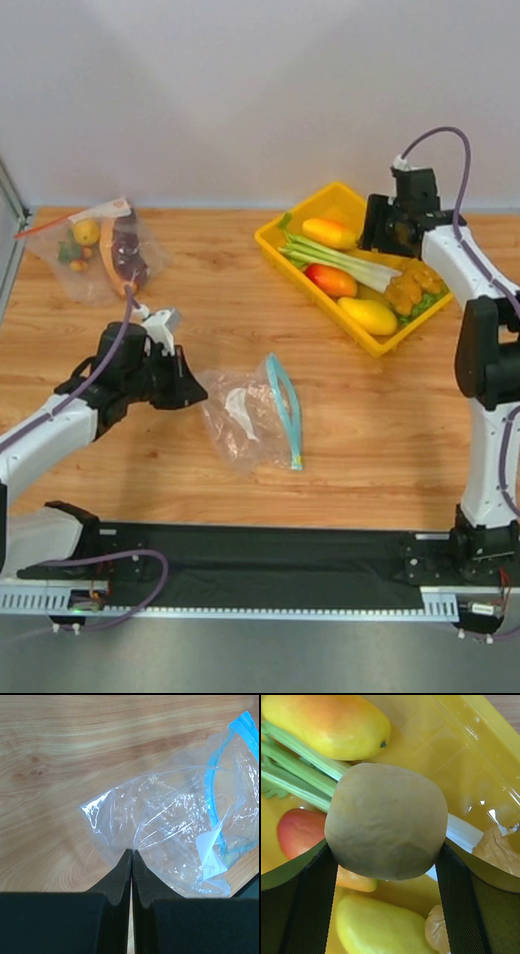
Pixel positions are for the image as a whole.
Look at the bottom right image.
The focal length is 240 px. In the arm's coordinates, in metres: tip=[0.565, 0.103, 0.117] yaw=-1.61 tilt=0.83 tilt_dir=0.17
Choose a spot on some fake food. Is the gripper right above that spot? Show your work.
Fake food: at (324, 718)
Spot straight below the gripper: (387, 838)
Gap right in the picture ≈ -0.061 m
Gap up in the picture ≈ 0.089 m
Picture right, in the arm's axes = (cos(yaw), sin(yaw)) = (cos(-1.61), sin(-1.61)) = (-0.039, -0.999)
Picture up, in the arm's axes = (-sin(yaw), cos(yaw)) = (0.999, -0.039)
Move = gap right × picture right + gap up × picture up = -0.061 × (-0.039, -0.999) + 0.089 × (0.999, -0.039) = (0.091, 0.057) m
Goal = tip + move = (0.565, 0.103) + (0.091, 0.057) = (0.656, 0.160) m
Distance to move = √(0.091² + 0.057²) = 0.107 m
Lined up (within 0.02 m)? 0.107 ≥ 0.02, so no
